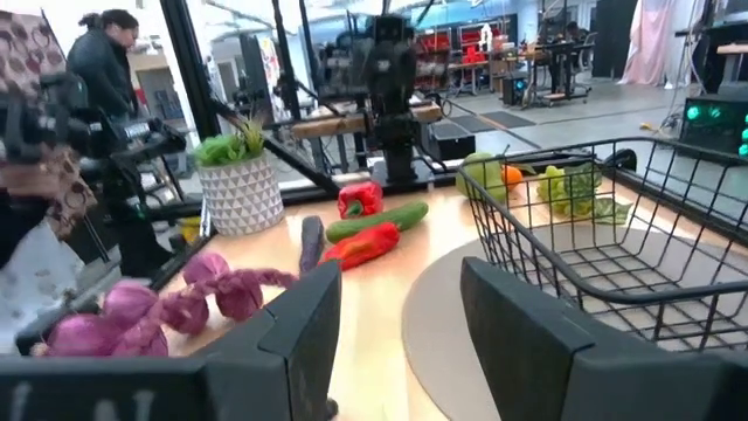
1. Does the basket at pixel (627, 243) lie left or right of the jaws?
Right.
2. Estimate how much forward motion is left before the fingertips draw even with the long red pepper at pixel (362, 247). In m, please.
0.344 meters.
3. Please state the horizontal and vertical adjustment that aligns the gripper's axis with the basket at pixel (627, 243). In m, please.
Right: 0.284 meters and down: 0.134 meters.
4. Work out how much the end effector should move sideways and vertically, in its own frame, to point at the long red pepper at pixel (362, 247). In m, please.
Left: 0.030 meters and down: 0.157 meters.
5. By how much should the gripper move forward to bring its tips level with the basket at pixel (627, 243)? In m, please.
0.306 meters.
